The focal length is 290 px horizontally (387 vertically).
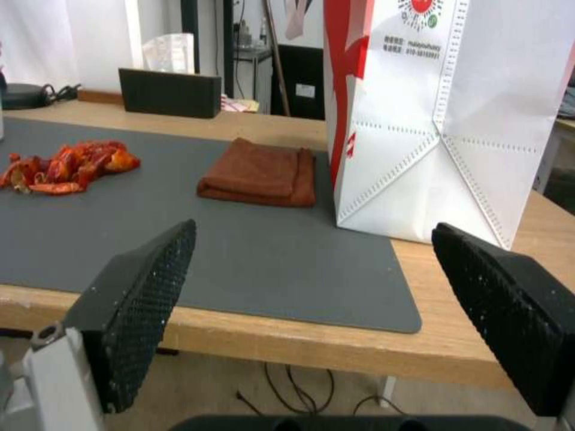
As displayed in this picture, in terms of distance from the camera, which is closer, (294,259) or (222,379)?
(294,259)

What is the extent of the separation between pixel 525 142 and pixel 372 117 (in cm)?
15.5

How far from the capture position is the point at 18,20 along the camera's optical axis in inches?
30.92

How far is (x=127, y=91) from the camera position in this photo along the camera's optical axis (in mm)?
724

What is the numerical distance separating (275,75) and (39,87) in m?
2.049

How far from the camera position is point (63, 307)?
0.746ft

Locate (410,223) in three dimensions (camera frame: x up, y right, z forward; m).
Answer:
(-0.002, 0.146, 0.348)

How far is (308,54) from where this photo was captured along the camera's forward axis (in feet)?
8.257

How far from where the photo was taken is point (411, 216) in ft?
1.139

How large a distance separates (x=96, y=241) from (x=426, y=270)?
34.1 centimetres

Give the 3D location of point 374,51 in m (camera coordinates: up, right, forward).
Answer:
(0.129, 0.088, 0.294)

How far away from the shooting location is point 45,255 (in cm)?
27.1

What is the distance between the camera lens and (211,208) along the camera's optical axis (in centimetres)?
37.2

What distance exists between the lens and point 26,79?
834 millimetres

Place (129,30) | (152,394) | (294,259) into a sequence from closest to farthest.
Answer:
1. (294,259)
2. (129,30)
3. (152,394)

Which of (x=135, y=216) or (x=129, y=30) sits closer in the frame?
(x=135, y=216)

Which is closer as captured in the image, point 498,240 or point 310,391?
point 498,240

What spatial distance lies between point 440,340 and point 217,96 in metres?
0.688

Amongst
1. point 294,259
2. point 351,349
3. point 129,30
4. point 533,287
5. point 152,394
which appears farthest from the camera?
point 152,394

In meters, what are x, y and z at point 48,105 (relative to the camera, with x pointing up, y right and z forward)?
(0.218, -0.594, 0.720)

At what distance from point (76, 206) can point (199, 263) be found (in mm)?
187

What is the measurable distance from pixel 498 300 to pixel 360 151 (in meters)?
0.245

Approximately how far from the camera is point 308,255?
1.004ft
